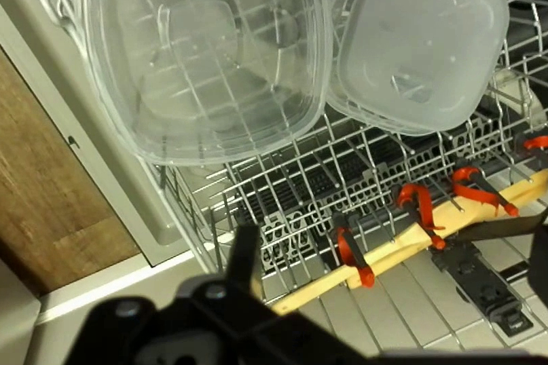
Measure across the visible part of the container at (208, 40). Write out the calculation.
Physical span ~ 17.2 cm
Edge pixels: (87, 58), (329, 58)
Apparent span = 329 - 87 = 242 px
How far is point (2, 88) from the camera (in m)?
0.925
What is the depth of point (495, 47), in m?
0.436
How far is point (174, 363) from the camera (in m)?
0.114
